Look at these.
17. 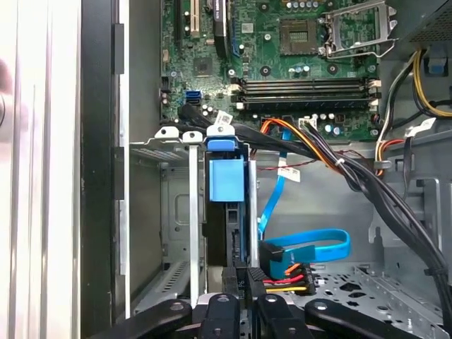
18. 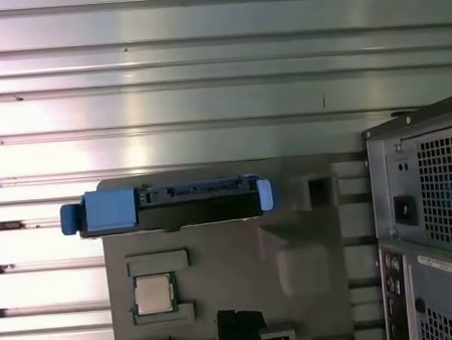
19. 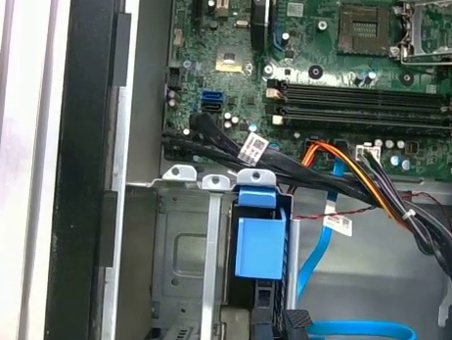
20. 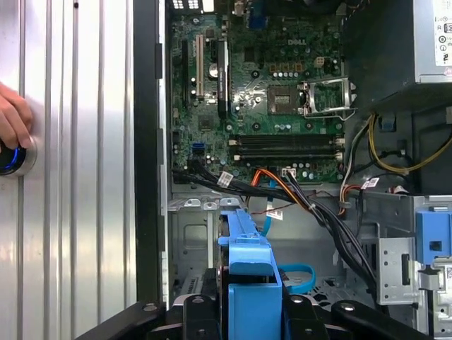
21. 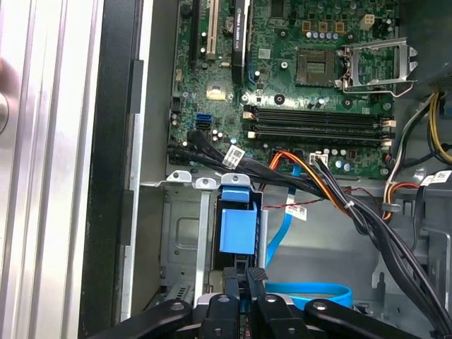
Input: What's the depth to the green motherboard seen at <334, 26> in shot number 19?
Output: around 316 millimeters
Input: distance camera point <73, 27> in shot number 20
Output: around 422 millimeters
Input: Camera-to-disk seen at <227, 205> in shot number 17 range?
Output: around 179 millimeters
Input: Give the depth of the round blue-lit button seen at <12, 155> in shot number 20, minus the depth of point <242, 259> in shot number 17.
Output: 206 millimeters
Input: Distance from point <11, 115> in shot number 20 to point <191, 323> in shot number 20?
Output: around 407 millimeters
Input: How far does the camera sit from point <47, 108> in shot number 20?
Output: around 419 millimeters
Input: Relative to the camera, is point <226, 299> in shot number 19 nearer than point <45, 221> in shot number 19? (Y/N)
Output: Y
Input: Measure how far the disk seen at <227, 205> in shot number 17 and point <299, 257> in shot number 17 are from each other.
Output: around 61 millimeters
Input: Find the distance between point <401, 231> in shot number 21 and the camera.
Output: around 259 millimeters
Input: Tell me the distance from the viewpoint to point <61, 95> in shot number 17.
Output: around 350 millimeters
